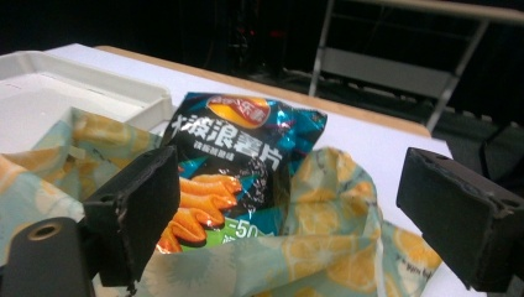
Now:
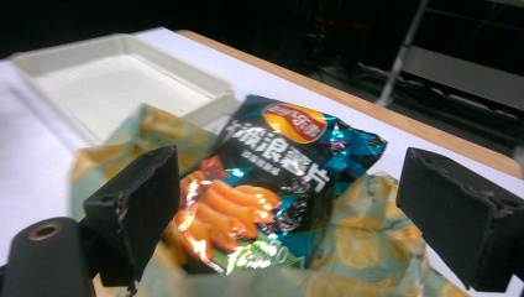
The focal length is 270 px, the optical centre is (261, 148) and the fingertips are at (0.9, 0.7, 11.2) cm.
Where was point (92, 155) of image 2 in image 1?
[16, 161]
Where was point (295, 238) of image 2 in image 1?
[262, 215]
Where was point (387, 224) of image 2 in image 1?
[341, 187]
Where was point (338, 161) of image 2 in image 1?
[286, 140]
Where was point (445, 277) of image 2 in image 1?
[395, 226]
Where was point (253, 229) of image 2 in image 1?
[219, 216]
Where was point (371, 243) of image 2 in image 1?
[329, 212]
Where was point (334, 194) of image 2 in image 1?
[289, 174]
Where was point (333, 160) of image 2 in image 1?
[282, 140]
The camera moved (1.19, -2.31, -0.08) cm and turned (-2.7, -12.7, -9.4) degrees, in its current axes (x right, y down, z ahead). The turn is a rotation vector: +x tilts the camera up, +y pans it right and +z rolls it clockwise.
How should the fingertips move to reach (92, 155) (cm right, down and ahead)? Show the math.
In image 1: (16, 161)
Lens distortion: small
With the camera's turn undone = (16, 161) rotated by (2.7, 12.7, 9.4) degrees = (109, 117)
Disparity in y = 117 − 155 = -38 px
Pixels from centre = 117 − 148 = -31 px
Depth = (focal length × move down − pixels from centre × move ahead) ÷ disparity = (270 × (-2.31) − (-31) × (-0.08)) ÷ (-38) = (-623.7 − 2.48) ÷ (-38) = -626.18 ÷ (-38) = 16.5 cm
Right of the camera ≈ -10.5 cm
Down from the camera ≈ 0.4 cm
From the fingertips = (right, down, depth) − fingertips = (-10.5, 0.4, 16.5) − (0.9, 0.7, 11.2) = (-11.4, -0.3, 5.3) cm
Would the fingertips close on that exact spot? no
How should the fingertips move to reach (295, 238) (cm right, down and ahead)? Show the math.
In image 1: (262, 215)
Lens distortion: small
With the camera's turn undone = (262, 215) rotated by (2.7, 12.7, 9.4) degrees = (312, 207)
Disparity in y = 207 − 238 = -31 px
Pixels from centre = 207 − 148 = 59 px
Depth = (focal length × move down − pixels from centre × move ahead) ÷ disparity = (270 × (-2.31) − 59 × (-0.08)) ÷ (-31) = (-623.7 − (-4.72)) ÷ (-31) = -618.98 ÷ (-31) = 20.0 cm
Right of the camera = (x − centre x) × depth ÷ focal length = (295 − 261) × 20.0 ÷ 270 = 2.5 cm
Down from the camera = (y − centre y) × depth ÷ focal length = (238 − 148) × 20.0 ÷ 270 = 6.7 cm
From the fingertips = (right, down, depth) − fingertips = (2.5, 6.7, 20.0) − (0.9, 0.7, 11.2) = (1.6, 6.0, 8.8) cm
Would the fingertips close on that exact spot? no
